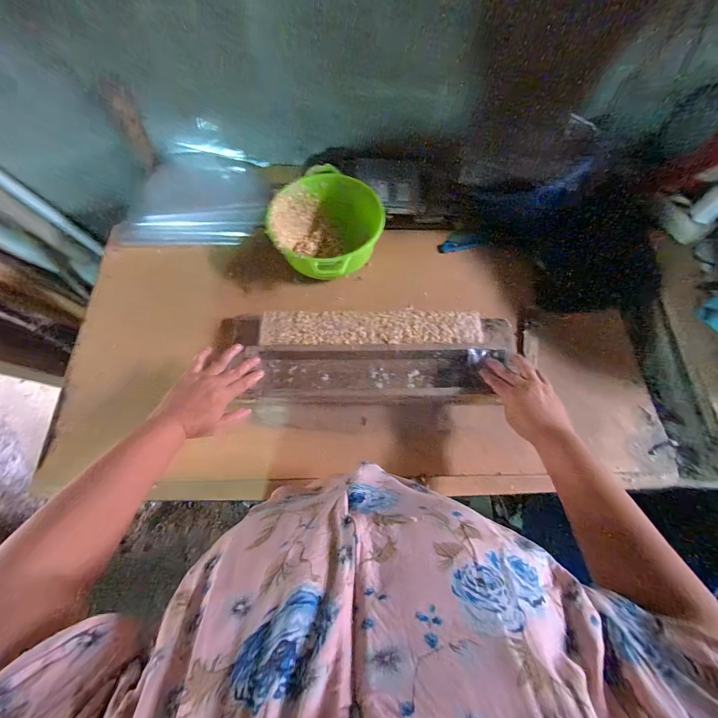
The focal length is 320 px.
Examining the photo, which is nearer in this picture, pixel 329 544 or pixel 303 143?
pixel 329 544

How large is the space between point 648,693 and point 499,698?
9.3 cm

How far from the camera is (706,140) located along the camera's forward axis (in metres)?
0.58

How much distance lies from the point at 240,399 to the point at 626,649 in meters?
0.47

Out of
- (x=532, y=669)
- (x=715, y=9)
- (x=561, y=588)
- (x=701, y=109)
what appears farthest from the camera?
(x=701, y=109)

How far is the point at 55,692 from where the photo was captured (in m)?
0.18

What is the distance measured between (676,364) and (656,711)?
63.1 centimetres

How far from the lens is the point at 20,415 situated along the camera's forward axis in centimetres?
148.0

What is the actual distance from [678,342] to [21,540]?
0.96 meters

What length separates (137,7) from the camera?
1.838ft

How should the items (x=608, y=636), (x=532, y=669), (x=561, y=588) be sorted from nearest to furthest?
(x=532, y=669) < (x=608, y=636) < (x=561, y=588)

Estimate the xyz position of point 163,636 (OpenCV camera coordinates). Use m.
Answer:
(-0.125, 0.178, 0.206)

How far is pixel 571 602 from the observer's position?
0.24m

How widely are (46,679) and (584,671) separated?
0.32 meters

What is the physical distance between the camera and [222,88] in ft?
2.16

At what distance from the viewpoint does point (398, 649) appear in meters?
0.19

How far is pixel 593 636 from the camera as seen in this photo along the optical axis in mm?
216

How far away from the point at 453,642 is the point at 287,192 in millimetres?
678

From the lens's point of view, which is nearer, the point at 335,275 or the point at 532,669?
the point at 532,669

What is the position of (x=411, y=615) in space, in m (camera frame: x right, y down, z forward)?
(0.034, 0.167, 0.209)

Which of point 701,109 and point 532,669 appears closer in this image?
point 532,669

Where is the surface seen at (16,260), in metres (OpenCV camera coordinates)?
(-1.159, -0.334, 1.089)

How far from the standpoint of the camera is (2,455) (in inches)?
56.72
